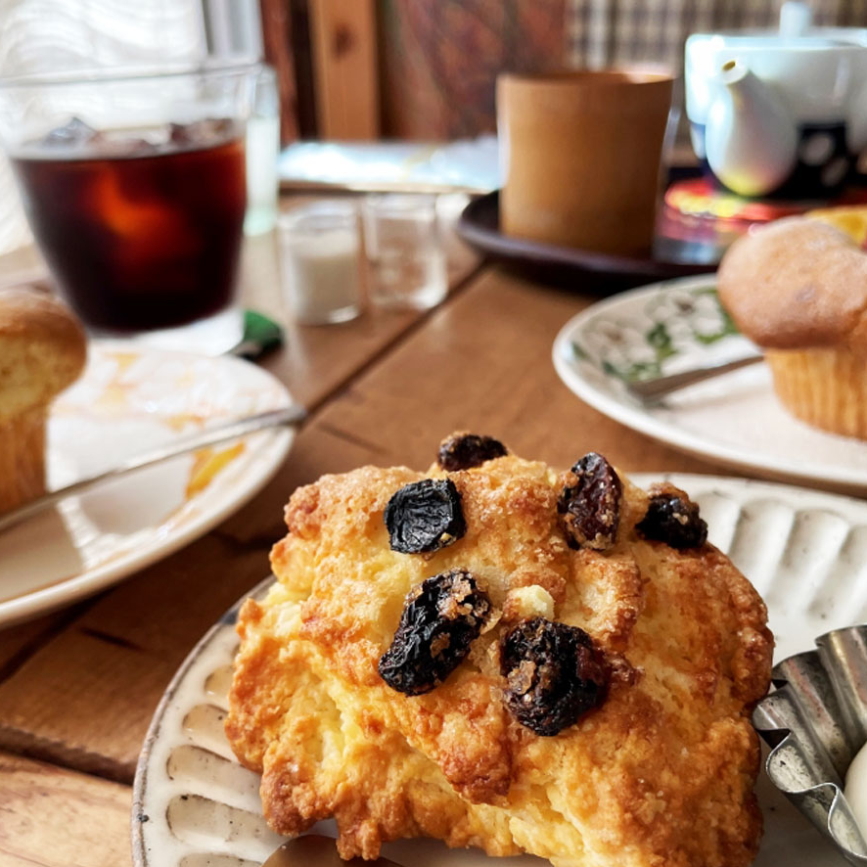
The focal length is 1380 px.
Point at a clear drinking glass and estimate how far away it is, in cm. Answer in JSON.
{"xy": [135, 189], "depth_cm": 45.0}
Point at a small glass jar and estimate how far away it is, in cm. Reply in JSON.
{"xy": [321, 261], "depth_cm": 51.3}
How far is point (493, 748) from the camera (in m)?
0.268
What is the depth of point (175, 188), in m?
0.454
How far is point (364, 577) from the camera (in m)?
0.286
